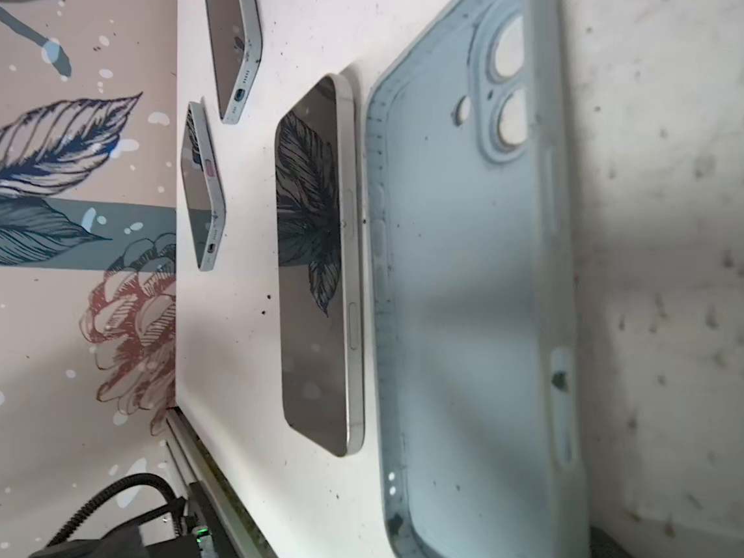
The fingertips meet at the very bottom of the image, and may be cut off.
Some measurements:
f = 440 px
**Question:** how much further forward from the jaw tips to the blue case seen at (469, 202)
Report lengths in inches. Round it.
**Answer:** roughly 2 inches

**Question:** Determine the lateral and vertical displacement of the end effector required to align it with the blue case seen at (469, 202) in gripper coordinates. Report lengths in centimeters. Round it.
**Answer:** 3 centimeters to the right, then 6 centimeters up

